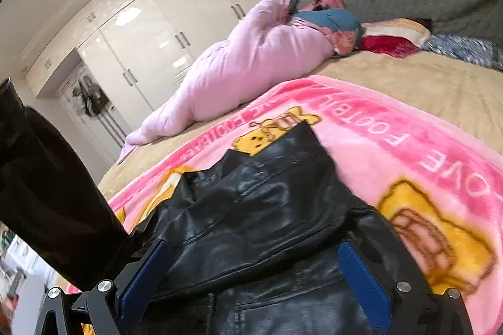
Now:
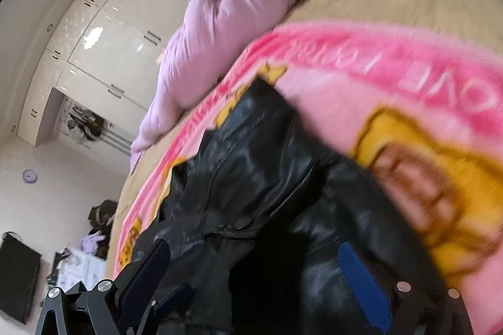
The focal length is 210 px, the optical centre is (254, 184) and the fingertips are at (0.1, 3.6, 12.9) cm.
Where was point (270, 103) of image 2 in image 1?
[312, 148]
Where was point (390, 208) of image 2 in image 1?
[407, 253]
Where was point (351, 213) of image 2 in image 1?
[379, 253]
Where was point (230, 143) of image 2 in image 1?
[267, 172]
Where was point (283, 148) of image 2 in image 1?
[318, 190]
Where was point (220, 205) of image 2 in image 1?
[240, 225]
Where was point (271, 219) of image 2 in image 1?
[296, 248]
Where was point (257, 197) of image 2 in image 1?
[285, 227]
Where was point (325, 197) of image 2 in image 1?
[351, 238]
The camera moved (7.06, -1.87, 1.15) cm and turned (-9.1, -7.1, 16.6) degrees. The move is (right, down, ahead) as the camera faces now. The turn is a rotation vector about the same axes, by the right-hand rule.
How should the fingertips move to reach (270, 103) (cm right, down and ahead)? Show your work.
Same point in image 1: (312, 148)
Lens distortion: small
Corrected for the turn = (312, 148) rotated by (9.1, 7.1, -16.6) degrees = (325, 90)
Shift in x = 325 - 270 = 55 px
Pixels from centre = 325 - 254 = 71 px
Depth = (focal length · move right - pixels from centre · move ahead) / shift = (210 · 7.06 - 71 · 1.15) / 55 = (1482.6 - 81.65) / 55 = 1400.95 / 55 = 25.5 cm
Right of the camera ≈ 2.0 cm
Down from the camera ≈ -10.4 cm
From the fingertips = (right, down, depth) - fingertips = (2.0, -10.4, 25.5) - (0.1, 3.6, 12.9) = (1.9, -14.0, 12.6) cm
If I closed now, would that point be between the fingertips? no
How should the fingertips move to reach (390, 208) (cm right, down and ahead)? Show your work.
Same point in image 1: (407, 253)
Lens distortion: too large to triangulate
Depth by eye ≈ 11.4 cm
Right of the camera ≈ 8.7 cm
Down from the camera ≈ 1.5 cm
From the fingertips = (right, down, depth) - fingertips = (8.7, 1.5, 11.4) - (0.1, 3.6, 12.9) = (8.6, -2.1, -1.5) cm
If I closed now, would that point be between the fingertips? no
